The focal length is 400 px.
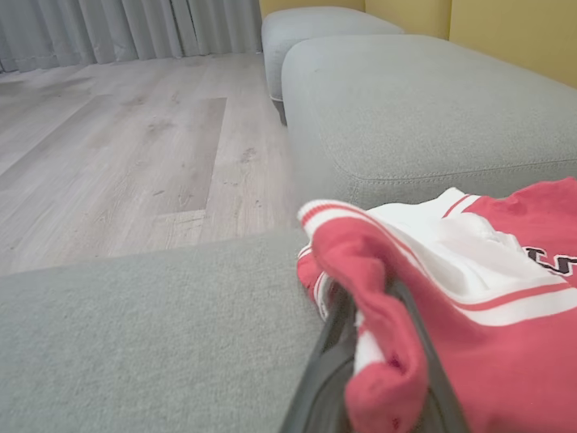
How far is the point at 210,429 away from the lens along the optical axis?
0.174 metres

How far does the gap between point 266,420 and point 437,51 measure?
1.064m

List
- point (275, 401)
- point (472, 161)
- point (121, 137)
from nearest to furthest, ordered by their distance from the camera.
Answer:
point (275, 401)
point (472, 161)
point (121, 137)

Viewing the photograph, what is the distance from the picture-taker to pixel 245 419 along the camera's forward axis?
174mm

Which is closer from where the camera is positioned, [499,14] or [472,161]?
[472,161]

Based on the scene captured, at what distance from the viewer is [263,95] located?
2177mm

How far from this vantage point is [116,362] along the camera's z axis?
222 mm

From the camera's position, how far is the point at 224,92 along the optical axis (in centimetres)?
229.1

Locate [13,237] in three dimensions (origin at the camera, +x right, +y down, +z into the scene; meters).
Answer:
(-0.699, 0.060, 1.157)

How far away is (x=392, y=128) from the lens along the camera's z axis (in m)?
0.558

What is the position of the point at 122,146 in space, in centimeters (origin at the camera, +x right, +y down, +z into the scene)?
(-61.6, -25.8, 168.7)

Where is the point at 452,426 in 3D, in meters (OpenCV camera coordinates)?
(0.026, 0.034, 0.057)

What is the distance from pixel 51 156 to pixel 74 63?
2030 mm

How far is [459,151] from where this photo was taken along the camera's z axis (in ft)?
1.623

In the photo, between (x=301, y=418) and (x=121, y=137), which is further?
(x=121, y=137)

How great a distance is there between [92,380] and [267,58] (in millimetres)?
1676

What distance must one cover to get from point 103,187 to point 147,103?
986mm

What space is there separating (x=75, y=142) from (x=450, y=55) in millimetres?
1477

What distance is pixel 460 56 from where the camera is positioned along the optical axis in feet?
3.196

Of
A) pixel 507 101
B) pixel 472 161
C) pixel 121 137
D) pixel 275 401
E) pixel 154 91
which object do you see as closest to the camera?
pixel 275 401

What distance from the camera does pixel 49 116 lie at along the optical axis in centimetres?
217.8

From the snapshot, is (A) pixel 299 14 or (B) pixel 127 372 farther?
(A) pixel 299 14

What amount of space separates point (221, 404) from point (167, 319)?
8.0 cm
